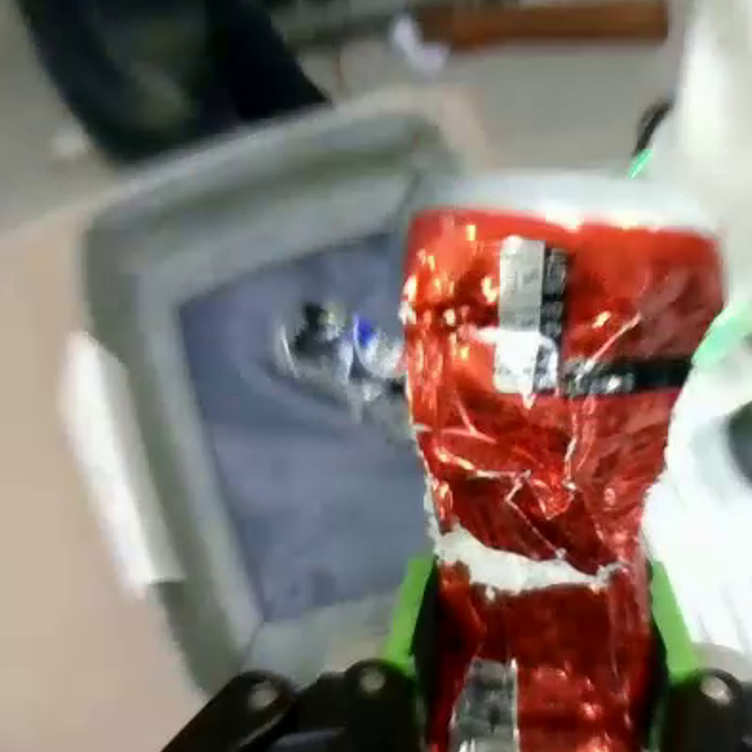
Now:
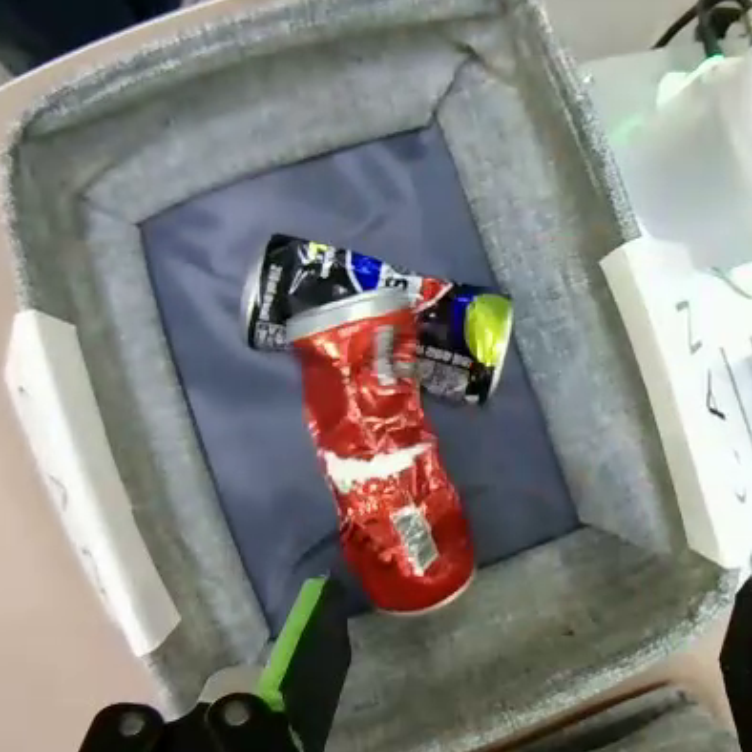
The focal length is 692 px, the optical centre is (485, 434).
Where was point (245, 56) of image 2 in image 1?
[246, 178]
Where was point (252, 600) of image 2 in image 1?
[251, 590]
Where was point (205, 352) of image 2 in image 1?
[224, 401]
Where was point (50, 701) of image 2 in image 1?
[84, 680]
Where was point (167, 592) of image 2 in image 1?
[176, 559]
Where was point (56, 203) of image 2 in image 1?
[115, 283]
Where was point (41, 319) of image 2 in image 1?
[99, 353]
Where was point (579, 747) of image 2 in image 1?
hidden
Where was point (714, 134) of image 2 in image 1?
hidden
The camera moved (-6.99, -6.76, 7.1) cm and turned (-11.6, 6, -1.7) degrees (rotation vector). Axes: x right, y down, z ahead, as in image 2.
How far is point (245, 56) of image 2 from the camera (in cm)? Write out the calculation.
Same point in image 1: (246, 178)
Lens distortion: too large to triangulate
Estimated depth: about 23.8 cm
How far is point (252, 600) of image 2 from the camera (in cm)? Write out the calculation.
Same point in image 1: (251, 590)
Lens distortion: too large to triangulate
Estimated depth: about 31.2 cm
